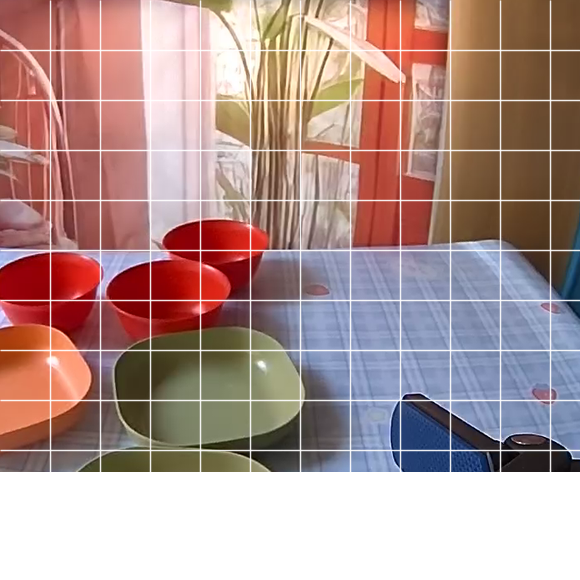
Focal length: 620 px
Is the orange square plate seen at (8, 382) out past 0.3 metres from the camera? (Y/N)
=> Y.
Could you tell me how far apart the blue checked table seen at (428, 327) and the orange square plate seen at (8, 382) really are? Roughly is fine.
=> 0.41 metres.
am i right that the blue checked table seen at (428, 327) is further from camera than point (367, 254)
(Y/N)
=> N.
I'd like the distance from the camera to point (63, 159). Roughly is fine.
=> 0.83 metres.
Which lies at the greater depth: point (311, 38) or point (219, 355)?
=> Point (311, 38).
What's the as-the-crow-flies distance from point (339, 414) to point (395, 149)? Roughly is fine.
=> 0.42 metres.
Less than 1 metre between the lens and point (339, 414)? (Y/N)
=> Y.
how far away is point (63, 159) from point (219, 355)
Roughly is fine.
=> 0.44 metres.
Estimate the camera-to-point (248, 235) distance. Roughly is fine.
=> 0.73 metres.
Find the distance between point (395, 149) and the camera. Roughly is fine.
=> 0.82 metres.
